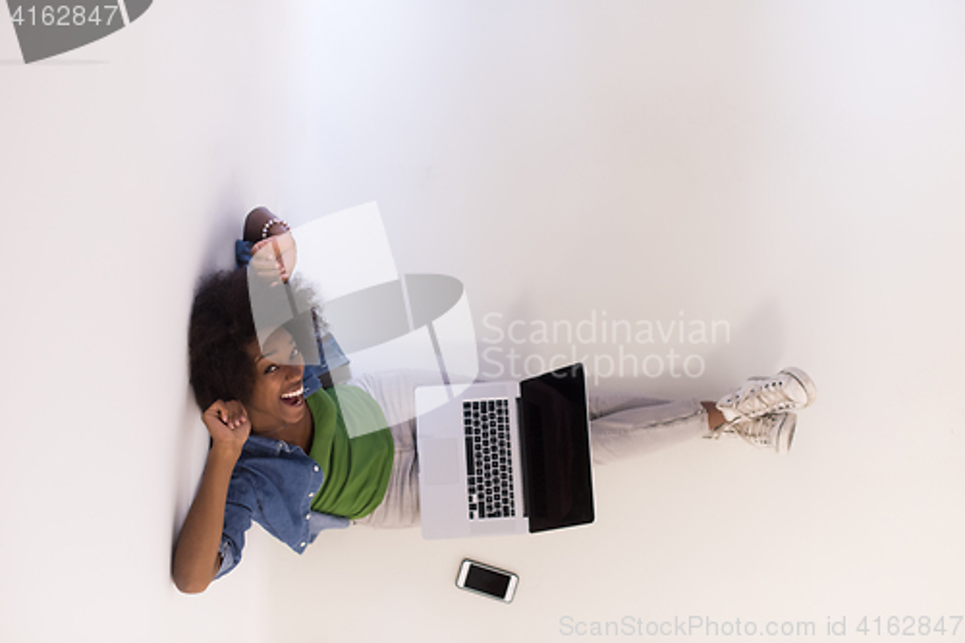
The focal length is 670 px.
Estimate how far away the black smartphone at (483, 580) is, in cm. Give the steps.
Opposite edges: (458, 571), (516, 589)
Actual size parallel to the image plane ≈ 17.5 cm
Apparent size = √((516 − 458)² + (589 − 571)²) = 61 px
Depth = focal length × actual size / apparent size = 670 × 17.5 / 61 = 192.2 cm
